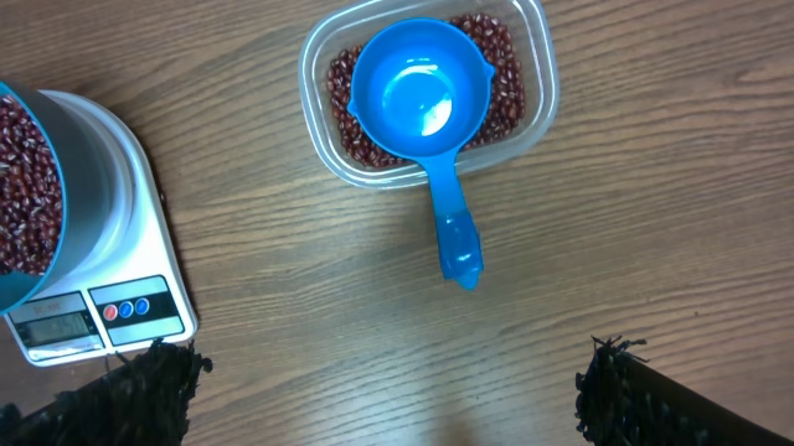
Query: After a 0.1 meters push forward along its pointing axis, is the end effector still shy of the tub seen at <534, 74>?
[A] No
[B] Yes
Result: B
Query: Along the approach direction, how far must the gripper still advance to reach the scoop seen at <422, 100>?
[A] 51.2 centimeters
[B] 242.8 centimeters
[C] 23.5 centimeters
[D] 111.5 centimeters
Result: C
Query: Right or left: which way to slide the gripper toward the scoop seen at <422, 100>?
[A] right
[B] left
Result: A
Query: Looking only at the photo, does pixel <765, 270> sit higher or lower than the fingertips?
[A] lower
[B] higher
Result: B
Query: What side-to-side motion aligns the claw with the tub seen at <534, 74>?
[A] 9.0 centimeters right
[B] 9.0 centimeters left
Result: A
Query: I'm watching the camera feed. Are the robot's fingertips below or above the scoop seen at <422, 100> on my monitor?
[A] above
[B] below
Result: B
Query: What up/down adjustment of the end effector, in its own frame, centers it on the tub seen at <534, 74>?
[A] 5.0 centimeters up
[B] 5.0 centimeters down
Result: A
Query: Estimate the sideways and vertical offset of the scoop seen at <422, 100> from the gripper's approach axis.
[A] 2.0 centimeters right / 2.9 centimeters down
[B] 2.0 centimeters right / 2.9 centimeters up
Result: B
